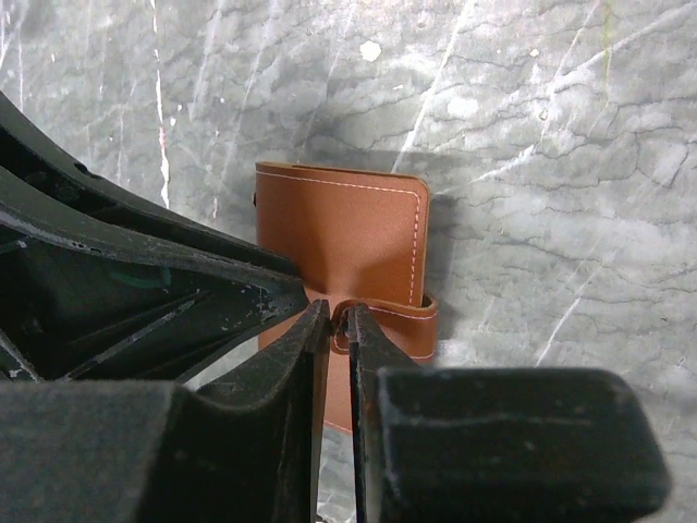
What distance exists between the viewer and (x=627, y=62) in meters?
0.116

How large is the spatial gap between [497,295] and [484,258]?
14mm

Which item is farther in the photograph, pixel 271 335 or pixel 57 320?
pixel 271 335

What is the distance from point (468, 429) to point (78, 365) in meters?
0.126

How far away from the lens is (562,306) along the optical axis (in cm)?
13.9

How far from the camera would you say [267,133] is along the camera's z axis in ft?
0.598

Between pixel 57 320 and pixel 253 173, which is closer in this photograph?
pixel 57 320

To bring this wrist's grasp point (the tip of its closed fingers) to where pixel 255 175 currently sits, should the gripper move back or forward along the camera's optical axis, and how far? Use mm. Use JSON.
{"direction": "forward", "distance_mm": 41}

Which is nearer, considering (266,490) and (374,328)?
(266,490)

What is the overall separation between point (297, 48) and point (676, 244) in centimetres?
14.5

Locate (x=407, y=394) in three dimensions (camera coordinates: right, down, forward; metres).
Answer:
(0.004, 0.011, 0.033)

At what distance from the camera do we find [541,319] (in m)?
0.143

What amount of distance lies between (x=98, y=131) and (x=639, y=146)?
0.260m

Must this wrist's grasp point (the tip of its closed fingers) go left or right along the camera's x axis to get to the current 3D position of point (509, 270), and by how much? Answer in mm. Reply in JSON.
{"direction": "right", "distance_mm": 55}

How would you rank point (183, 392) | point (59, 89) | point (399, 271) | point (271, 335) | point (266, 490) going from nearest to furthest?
point (183, 392) < point (266, 490) < point (399, 271) < point (271, 335) < point (59, 89)

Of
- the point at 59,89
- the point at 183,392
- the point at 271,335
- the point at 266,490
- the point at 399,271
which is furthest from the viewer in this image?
the point at 59,89

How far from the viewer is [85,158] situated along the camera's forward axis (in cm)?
25.3

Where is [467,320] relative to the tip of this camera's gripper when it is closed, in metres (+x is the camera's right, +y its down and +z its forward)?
(0.044, 0.006, 0.007)

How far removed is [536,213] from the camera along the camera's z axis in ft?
0.448

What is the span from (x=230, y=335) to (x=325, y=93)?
0.097m

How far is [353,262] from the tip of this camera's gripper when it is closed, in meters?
0.016

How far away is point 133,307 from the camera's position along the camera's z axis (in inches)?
5.15

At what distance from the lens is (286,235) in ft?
0.554

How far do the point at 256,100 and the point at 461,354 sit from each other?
0.437 feet

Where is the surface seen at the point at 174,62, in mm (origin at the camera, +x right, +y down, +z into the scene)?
(-85, -92, 200)

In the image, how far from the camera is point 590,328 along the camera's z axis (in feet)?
0.447

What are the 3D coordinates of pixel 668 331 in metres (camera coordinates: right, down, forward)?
(0.093, 0.022, 0.126)
